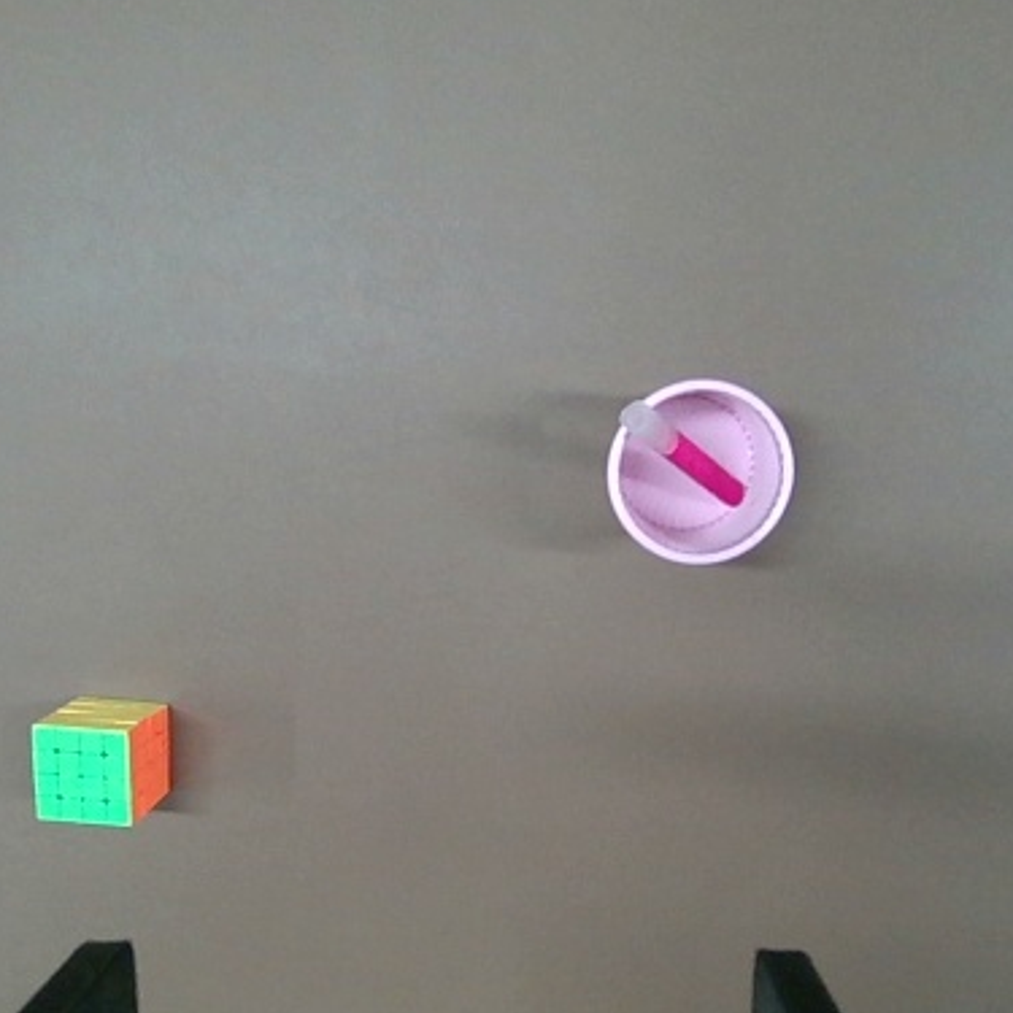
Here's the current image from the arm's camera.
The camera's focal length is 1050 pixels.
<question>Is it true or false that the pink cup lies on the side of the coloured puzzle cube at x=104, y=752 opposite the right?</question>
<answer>False.</answer>
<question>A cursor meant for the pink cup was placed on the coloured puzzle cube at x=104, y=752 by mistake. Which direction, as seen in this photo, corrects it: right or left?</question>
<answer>Right.</answer>
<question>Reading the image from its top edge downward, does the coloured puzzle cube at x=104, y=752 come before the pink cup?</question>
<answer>No.</answer>
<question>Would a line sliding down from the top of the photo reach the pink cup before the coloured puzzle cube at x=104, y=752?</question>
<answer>Yes.</answer>
